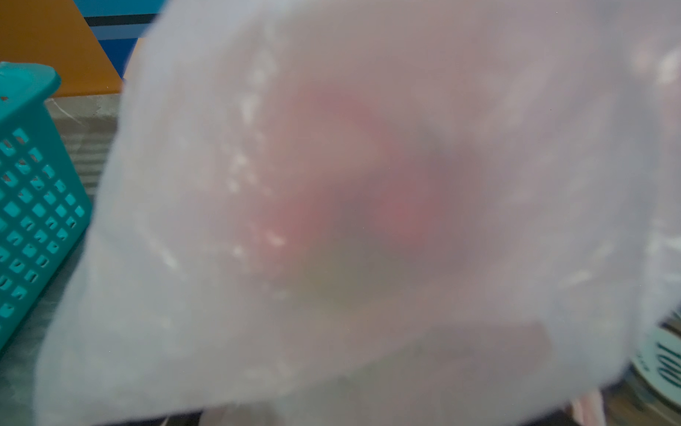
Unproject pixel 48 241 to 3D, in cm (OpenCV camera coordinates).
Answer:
(-22.4, 2.1, 18.9)

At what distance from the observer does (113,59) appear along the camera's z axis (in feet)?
1.21

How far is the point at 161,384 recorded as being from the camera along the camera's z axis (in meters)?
0.11

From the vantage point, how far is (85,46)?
35.4 cm

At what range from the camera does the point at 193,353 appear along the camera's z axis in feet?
0.40

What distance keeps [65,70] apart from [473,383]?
60.1 centimetres

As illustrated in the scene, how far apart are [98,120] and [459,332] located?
17.35 inches

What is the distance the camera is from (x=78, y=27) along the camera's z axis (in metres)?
0.34

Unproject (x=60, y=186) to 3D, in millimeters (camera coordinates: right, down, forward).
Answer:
(-226, -20, 198)

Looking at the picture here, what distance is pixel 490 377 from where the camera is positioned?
0.07 m

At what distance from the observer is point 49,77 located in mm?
185

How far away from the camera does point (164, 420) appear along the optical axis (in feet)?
0.21

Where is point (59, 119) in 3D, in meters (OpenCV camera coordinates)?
(-0.363, -0.113, 0.315)

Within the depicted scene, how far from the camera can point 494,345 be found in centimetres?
10.3
